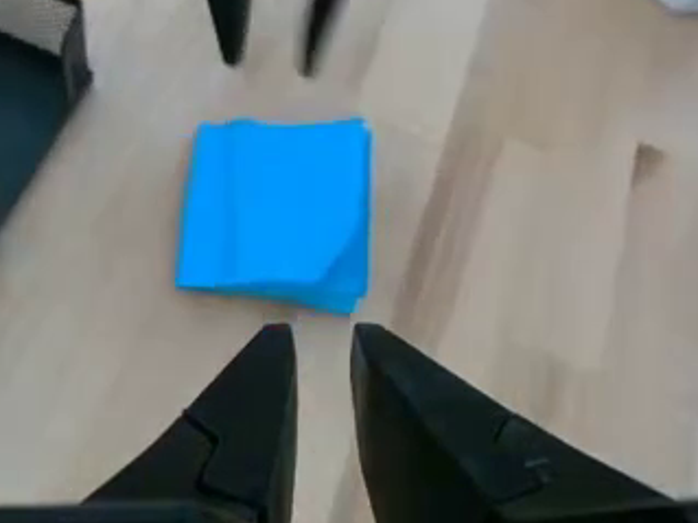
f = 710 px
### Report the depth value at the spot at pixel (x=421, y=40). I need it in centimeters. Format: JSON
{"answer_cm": 36.4}

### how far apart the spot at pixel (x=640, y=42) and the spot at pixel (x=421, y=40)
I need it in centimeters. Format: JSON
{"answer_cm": 12.9}

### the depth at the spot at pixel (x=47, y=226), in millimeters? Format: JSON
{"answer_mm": 274}

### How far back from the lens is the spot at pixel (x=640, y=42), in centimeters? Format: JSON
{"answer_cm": 40.6}

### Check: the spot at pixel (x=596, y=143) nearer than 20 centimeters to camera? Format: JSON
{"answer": false}

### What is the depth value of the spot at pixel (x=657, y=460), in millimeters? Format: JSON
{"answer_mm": 316}

